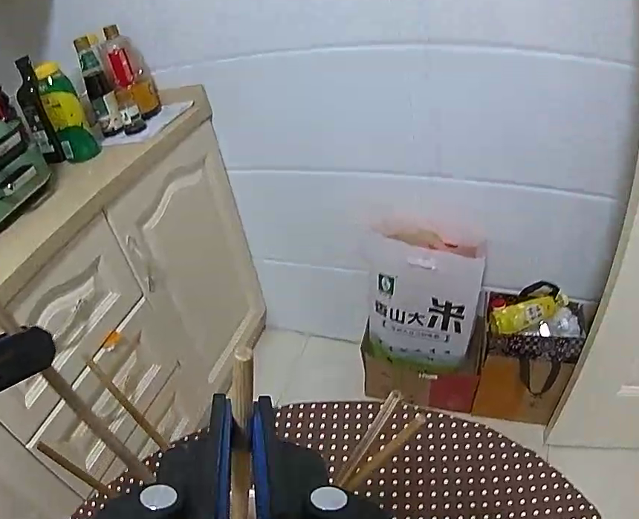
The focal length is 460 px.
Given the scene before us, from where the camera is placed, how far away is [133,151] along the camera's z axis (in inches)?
33.56

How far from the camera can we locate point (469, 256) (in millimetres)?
877

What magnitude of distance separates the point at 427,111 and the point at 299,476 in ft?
2.93

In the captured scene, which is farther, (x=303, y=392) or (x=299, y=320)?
(x=299, y=320)

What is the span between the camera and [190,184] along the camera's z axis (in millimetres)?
1006

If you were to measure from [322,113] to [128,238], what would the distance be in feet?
1.58

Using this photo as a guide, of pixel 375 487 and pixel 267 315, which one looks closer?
pixel 375 487

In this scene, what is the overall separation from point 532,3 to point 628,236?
426mm

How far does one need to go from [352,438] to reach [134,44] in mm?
1013

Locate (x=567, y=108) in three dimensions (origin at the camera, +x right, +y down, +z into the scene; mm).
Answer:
(490, -295, 764)

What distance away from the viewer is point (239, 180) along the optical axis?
1.15 meters

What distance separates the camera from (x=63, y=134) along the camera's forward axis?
2.725 ft

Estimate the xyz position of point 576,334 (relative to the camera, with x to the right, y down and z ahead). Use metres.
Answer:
(0.616, 0.160, 0.950)

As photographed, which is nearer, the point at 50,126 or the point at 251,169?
the point at 50,126

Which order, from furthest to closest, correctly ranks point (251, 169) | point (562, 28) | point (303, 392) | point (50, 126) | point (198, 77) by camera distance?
point (303, 392)
point (251, 169)
point (198, 77)
point (50, 126)
point (562, 28)

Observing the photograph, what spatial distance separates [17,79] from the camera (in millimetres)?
1021

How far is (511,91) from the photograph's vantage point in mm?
789

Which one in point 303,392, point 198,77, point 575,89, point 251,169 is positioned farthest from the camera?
point 303,392

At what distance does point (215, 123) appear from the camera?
3.476 ft

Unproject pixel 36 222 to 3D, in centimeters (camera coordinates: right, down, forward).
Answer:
(-48.6, -7.3, 68.8)

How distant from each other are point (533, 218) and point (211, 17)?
817 mm

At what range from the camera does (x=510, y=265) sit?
3.379ft

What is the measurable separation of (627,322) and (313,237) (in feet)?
2.57
